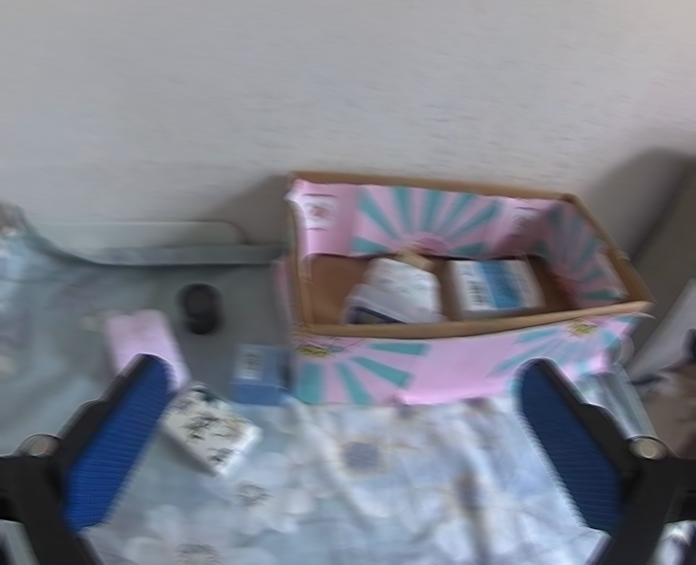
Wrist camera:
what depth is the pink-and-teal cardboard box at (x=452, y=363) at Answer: 12.2 inches.
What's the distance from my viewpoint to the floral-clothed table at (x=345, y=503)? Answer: 11.0 inches.
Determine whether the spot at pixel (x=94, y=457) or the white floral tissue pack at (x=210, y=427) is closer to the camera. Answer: The spot at pixel (x=94, y=457).
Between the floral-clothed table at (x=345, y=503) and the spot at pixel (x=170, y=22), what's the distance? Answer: 15.6 inches.
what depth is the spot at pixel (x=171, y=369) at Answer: 11.7 inches.
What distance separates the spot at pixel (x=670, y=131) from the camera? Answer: 15.7 inches.
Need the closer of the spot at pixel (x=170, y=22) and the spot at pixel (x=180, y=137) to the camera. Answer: The spot at pixel (x=170, y=22).
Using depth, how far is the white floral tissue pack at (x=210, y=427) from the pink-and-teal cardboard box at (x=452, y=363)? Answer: 7.5 inches.
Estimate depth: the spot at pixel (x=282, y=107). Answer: 12.8 inches.
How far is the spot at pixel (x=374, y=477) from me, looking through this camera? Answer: 11.7 inches.
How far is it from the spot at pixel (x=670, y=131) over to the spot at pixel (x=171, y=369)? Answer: 25.2 inches.
